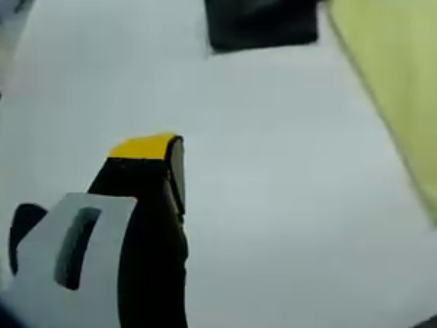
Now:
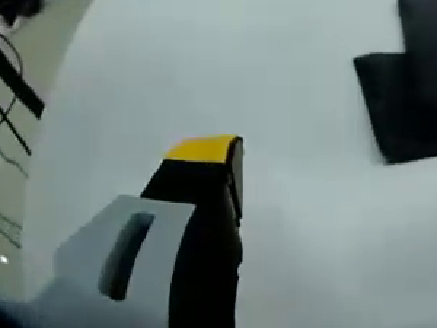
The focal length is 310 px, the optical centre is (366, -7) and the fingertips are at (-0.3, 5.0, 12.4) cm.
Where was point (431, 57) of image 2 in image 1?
out of view
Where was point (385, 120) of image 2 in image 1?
[216, 27]
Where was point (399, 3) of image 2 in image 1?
out of view
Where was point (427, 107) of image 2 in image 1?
[246, 19]
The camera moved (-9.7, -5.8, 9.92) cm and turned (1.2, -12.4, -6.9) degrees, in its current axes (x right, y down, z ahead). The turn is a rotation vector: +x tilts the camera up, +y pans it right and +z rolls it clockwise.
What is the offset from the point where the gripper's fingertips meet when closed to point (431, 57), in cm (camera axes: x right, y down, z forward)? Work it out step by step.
Match in image 1: out of view, so can't triangulate
Depth by eye ≈ 23.4 cm
Right of the camera ≈ 5.1 cm
Down from the camera ≈ 5.0 cm
Offset = (right, down, depth) − fingertips = (5.1, 5.0, 23.4) − (-0.3, 5.0, 12.4) = (5.4, 0.0, 11.0) cm
If I closed now, would that point be between the fingertips? no
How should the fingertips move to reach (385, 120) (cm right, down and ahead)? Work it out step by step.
Match in image 1: (216, 27)
Lens distortion: noticeable, but triangulation still works here
Corrected for the turn = (216, 27) rotated by (-1.2, 12.4, 6.9) degrees = (289, 18)
Disparity in y = 18 − 120 = -102 px
Pixels from centre = 18 − (-7) = 25 px
Depth = (focal length × move down − pixels from centre × move ahead) ÷ disparity = (310 × (-5.8) − 25 × 9.92) ÷ (-102) = (-1798 − 248) ÷ (-102) = -2046 ÷ (-102) = 20.1 cm
Right of the camera ≈ 1.3 cm
Down from the camera ≈ 8.7 cm
Offset = (right, down, depth) − fingertips = (1.3, 8.7, 20.1) − (-0.3, 5.0, 12.4) = (1.6, 3.7, 7.7) cm
If I closed now, would that point be between the fingertips? no
